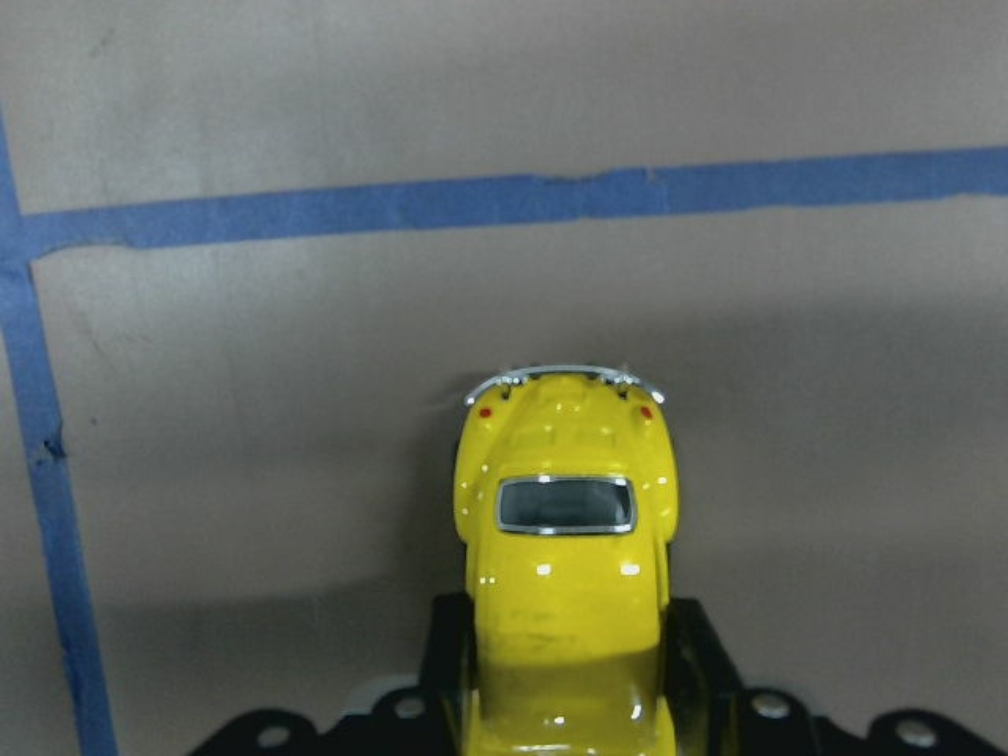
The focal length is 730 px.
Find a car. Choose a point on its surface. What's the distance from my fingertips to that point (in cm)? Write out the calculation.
Where the fingertips would meet: pixel (564, 642), depth ≈ 16.0 cm
Car: pixel (567, 522), depth ≈ 13.7 cm
Ahead = object depth - fingertip depth = 13.7 - 16.0 = -2.3 cm
Right of the fingertips ≈ -0.1 cm
Down from the fingertips ≈ -3.1 cm
Straight-line distance = √(ahead² + right² + down²) = √((-2.3)² + (-0.1)² + (-3.1)²) = 3.9 cm
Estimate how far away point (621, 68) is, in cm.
15.5
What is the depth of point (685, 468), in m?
0.169
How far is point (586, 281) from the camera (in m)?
0.163
